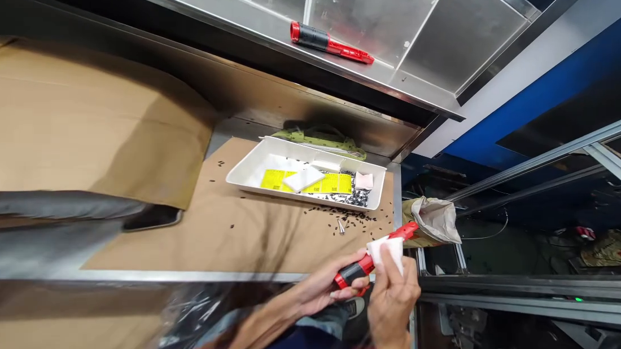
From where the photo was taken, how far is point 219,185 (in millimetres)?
620

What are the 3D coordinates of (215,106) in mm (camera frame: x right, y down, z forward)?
(-282, -299, 777)

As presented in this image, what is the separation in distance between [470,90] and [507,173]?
0.546m

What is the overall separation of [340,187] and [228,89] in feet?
1.683

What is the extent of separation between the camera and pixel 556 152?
1.167 feet

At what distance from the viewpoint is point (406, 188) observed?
4.231 feet

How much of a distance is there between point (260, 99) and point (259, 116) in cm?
9.3

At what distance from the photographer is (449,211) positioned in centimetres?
85.2

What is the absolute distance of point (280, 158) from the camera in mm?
689

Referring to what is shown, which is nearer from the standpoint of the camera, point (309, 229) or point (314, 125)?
point (309, 229)

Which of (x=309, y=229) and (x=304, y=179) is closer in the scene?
(x=309, y=229)

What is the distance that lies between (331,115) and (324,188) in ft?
1.058

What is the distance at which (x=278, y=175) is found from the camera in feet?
2.111

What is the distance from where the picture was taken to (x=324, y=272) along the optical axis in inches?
10.80

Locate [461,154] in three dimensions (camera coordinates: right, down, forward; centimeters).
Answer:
(62.7, -10.9, 62.6)

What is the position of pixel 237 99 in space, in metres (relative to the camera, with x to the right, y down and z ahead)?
(-0.206, -0.313, 0.712)

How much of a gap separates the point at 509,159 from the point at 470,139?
12.77 inches

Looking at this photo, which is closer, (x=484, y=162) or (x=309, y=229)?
(x=309, y=229)

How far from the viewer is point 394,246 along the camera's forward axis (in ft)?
0.876

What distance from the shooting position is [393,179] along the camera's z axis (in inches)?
26.30

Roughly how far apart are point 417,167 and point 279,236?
48.86 inches
